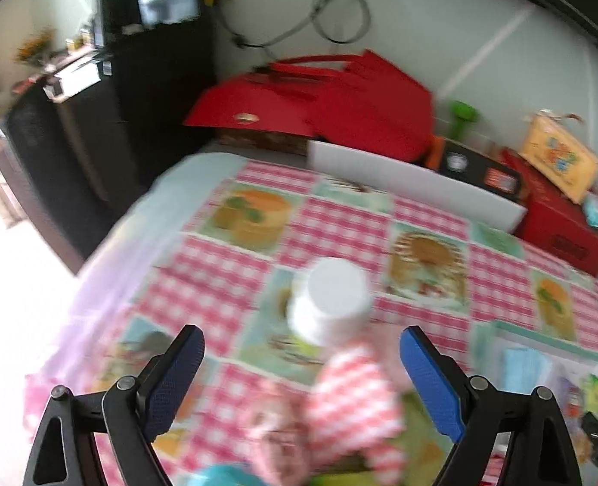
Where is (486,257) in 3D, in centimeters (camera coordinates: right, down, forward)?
(26.4, 1.6, 30.6)

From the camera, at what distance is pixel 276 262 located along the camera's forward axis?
0.303 m

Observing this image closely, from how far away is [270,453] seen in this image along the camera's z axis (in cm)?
12.2

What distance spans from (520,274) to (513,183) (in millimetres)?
166

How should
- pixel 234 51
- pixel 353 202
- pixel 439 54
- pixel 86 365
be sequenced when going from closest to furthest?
pixel 86 365 < pixel 353 202 < pixel 439 54 < pixel 234 51

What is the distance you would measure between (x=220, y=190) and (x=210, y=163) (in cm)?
9.1

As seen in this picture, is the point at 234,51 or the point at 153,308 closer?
the point at 153,308

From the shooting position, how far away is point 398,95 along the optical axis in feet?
1.368

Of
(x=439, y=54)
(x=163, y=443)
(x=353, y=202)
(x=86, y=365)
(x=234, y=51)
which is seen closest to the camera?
(x=163, y=443)

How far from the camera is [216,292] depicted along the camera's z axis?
274 mm

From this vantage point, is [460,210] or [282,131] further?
[282,131]

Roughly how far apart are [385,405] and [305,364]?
93mm

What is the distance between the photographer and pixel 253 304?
26.8cm

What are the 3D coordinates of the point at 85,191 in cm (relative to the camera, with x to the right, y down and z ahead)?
(-49.2, -12.6, 45.7)

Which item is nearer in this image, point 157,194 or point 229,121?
point 157,194

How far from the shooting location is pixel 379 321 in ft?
0.842

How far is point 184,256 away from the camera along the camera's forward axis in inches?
11.90

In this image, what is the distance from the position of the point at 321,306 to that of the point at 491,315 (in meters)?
0.242

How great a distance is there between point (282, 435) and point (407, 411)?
10.3cm

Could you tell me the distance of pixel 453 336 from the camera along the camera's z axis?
239mm

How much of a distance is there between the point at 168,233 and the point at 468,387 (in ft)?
1.163

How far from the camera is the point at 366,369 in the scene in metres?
0.179

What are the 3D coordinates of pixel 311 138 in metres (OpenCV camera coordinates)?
(0.022, -0.187, 0.447)
